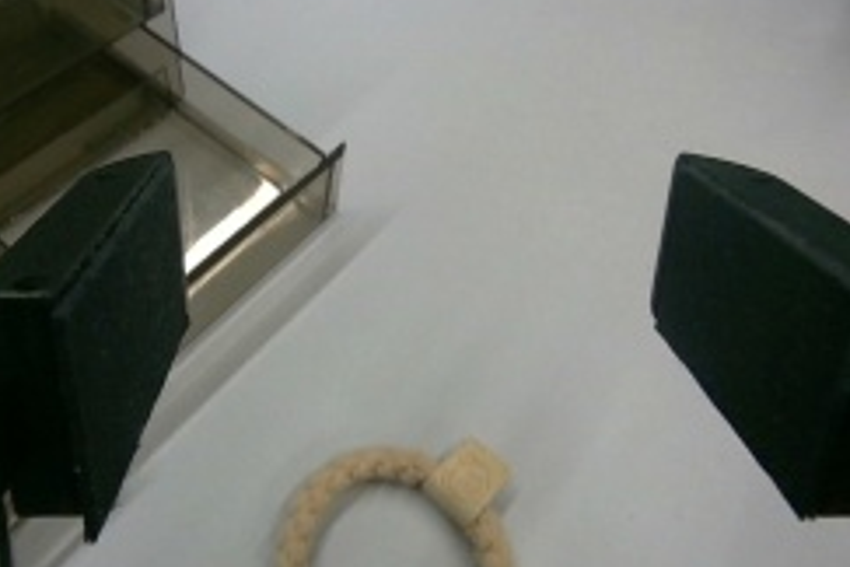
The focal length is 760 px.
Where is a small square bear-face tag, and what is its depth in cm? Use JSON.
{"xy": [466, 481], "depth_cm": 17.9}
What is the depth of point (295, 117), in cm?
25.8
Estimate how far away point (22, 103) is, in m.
0.20
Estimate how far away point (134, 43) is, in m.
0.22
